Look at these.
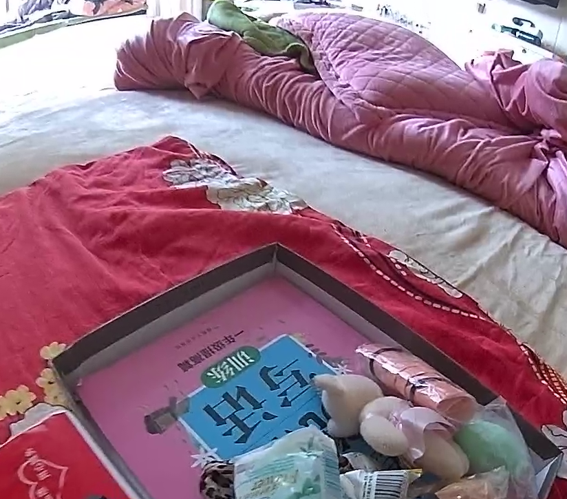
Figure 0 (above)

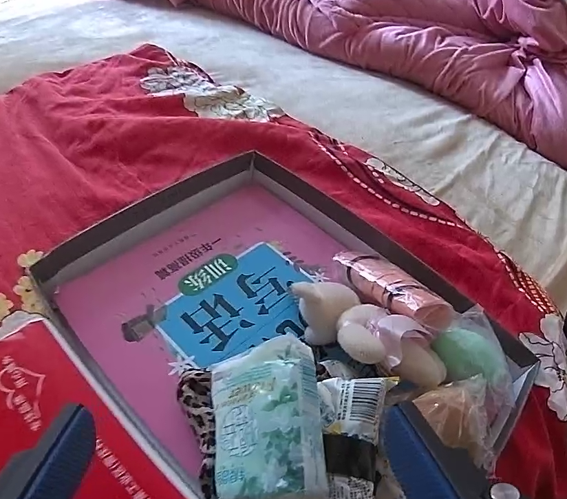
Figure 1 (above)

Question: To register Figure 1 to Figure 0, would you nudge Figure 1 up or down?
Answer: Down.

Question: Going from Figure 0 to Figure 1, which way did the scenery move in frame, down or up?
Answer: Up.

